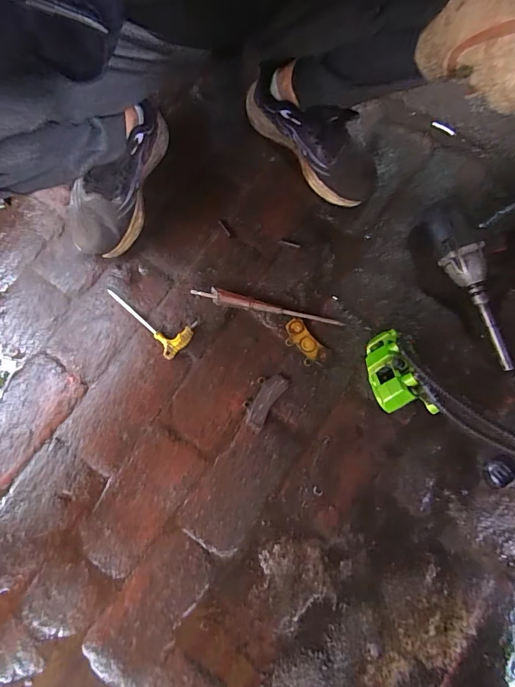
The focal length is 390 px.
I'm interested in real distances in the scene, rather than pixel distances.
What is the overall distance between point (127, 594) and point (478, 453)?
1.693 feet

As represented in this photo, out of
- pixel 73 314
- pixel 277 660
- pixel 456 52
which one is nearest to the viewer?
pixel 456 52

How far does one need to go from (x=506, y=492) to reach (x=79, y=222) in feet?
2.35

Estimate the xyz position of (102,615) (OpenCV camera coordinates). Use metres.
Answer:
(-0.200, 0.352, 0.511)

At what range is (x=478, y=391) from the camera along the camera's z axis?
60.1 centimetres

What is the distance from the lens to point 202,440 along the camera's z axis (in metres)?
0.56

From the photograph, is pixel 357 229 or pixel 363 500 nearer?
pixel 363 500

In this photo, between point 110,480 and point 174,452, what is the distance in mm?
94

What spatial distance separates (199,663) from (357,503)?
284 mm

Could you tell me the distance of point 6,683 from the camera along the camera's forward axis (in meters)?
0.49

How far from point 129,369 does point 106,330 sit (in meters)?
0.07

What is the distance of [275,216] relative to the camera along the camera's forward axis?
0.63 meters

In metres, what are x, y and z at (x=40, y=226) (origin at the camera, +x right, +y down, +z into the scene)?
(-0.344, -0.186, 0.625)

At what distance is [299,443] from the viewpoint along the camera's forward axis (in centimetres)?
55.9

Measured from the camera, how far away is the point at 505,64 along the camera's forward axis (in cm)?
16.2

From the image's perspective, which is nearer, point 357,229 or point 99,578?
point 99,578

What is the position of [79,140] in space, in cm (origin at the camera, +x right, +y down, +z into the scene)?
(-20.4, -23.3, 45.3)

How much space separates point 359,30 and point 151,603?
0.69m

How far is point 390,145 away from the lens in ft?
2.17

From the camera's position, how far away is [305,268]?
23.79 inches

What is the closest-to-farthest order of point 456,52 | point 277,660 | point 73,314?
point 456,52, point 277,660, point 73,314

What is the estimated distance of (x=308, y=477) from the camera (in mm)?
552

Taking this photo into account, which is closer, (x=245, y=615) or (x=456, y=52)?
(x=456, y=52)
